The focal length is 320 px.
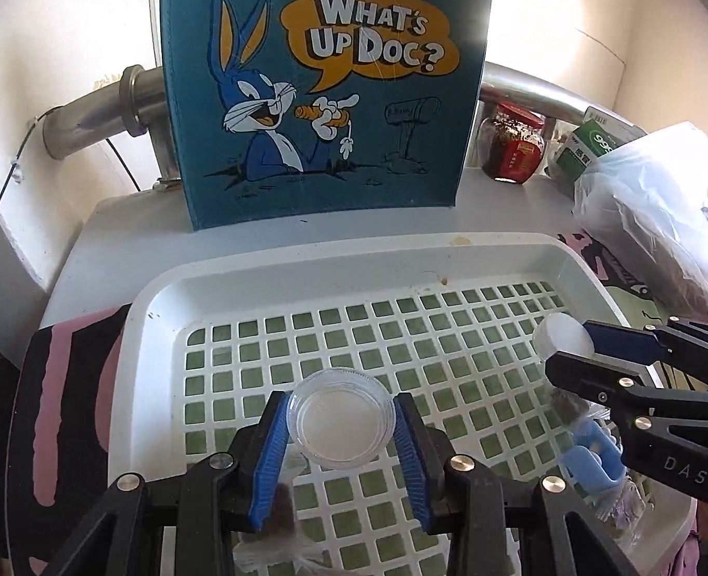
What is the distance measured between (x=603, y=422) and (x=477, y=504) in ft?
0.423

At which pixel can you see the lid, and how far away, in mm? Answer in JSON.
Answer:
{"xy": [562, 334], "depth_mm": 146}

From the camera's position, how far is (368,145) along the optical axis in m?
0.261

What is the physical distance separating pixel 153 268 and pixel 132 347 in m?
0.108

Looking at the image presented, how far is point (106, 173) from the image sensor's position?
0.336 m

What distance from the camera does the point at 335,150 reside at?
256mm

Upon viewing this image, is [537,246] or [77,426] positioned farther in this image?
[537,246]

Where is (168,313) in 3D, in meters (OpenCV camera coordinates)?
(-0.103, 0.012, 0.156)

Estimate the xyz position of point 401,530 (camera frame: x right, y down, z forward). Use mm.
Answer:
(22, 102, 106)

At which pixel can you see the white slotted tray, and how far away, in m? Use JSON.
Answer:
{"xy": [316, 287], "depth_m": 0.184}

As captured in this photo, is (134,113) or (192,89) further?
(134,113)

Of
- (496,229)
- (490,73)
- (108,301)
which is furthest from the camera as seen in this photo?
(490,73)

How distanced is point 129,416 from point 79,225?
0.315 metres

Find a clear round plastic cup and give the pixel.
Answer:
[340, 421]

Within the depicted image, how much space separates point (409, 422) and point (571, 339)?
4.49 inches

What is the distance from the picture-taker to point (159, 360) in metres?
0.141

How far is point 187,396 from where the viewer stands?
13.9cm

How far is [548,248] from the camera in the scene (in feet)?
0.715

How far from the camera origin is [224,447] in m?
0.124

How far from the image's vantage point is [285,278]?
0.580 feet
